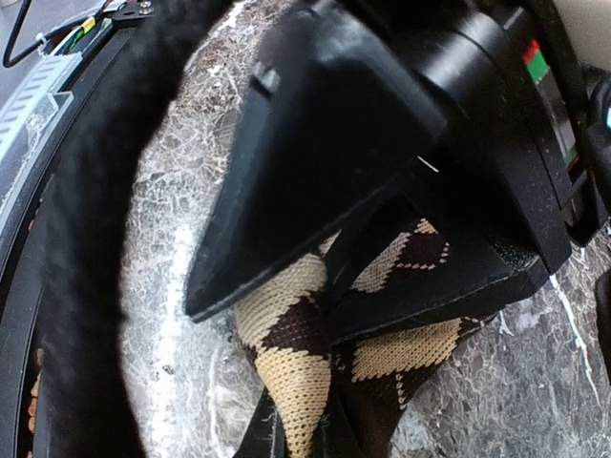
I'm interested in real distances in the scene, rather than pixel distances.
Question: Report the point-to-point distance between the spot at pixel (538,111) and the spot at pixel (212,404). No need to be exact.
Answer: ~5 inches

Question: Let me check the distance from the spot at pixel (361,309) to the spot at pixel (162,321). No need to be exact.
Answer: ~3 inches

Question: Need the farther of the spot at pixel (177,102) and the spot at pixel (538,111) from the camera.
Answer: The spot at pixel (177,102)

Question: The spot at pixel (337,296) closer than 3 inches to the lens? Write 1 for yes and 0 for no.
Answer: 0

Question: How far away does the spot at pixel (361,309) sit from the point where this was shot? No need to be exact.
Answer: ~3 inches

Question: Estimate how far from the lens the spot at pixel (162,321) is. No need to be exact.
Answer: ~4 inches

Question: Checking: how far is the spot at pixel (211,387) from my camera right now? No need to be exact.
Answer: ~4 inches

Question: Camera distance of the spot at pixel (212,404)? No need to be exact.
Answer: ~4 inches

